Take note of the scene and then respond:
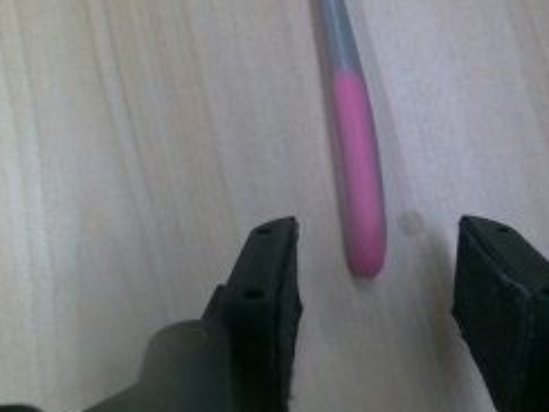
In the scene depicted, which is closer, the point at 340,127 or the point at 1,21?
the point at 340,127

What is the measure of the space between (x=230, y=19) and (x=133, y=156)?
0.148 feet

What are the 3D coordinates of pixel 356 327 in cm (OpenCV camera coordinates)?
(2.1, 3.0, 12.0)

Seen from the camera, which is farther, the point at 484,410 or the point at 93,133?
the point at 93,133

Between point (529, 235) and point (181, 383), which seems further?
point (529, 235)

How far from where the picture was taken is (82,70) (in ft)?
0.46

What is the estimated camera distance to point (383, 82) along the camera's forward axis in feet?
0.42

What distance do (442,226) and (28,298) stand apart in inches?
4.28

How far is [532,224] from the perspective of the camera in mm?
116

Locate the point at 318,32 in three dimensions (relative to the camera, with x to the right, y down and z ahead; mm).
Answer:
(12, -46, 132)

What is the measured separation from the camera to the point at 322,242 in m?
0.12

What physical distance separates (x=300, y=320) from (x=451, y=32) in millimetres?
85

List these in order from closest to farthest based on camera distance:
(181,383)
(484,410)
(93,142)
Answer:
(181,383)
(484,410)
(93,142)

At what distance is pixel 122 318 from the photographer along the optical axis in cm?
13.0

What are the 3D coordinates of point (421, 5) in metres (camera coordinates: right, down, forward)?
(0.039, -0.053, 0.128)

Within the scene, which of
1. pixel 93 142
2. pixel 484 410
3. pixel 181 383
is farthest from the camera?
pixel 93 142

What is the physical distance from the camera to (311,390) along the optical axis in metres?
0.12

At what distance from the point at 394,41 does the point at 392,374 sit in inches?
3.39

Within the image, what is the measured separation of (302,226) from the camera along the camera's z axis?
0.412ft

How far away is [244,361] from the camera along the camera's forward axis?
7.3 centimetres

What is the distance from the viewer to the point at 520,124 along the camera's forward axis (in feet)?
0.39

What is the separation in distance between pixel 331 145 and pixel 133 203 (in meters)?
0.05

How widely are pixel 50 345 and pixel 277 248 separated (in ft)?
0.26
